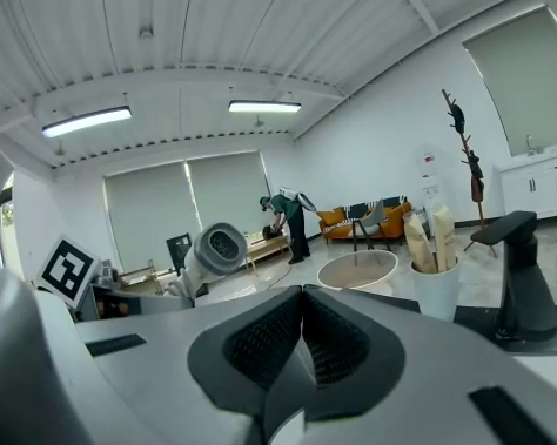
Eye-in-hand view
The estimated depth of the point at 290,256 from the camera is 3.6 m.
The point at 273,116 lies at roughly 3.3 m from the camera.
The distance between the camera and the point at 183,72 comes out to 1.5 m.
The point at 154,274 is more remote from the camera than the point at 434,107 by 1.5 m.
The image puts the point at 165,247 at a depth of 3.3 m.
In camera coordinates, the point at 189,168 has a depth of 3.5 m.
